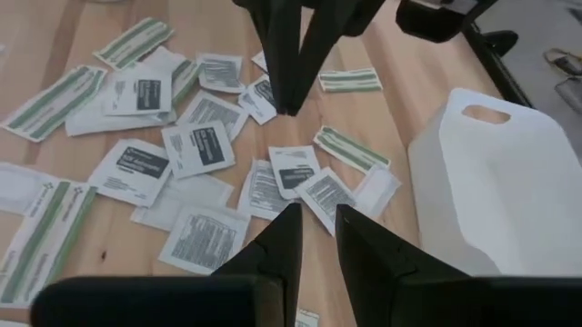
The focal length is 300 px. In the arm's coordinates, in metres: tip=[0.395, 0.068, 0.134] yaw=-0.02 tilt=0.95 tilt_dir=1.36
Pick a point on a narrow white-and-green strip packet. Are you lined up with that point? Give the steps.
Narrow white-and-green strip packet: pixel (33, 122)
Spot straight below the gripper: (264, 285)
Offset right in the image ≈ -0.195 m
Offset up in the image ≈ 0.111 m
Image right, in the arm's axes = (cos(yaw), sin(yaw)) = (cos(-0.02), sin(-0.02)) = (1.000, -0.020)
Image up, in the arm's axes = (-sin(yaw), cos(yaw)) = (0.020, 1.000)
Move = offset right × image right + offset up × image up = -0.195 × (1.000, -0.020) + 0.111 × (0.020, 1.000) = (-0.193, 0.115) m
Target = tip + move = (0.395, 0.068) + (-0.193, 0.115) = (0.202, 0.183) m
Distance to move = √((-0.193)² + 0.115²) = 0.225 m
Lined up (within 0.02 m)? 0.225 ≥ 0.02, so no
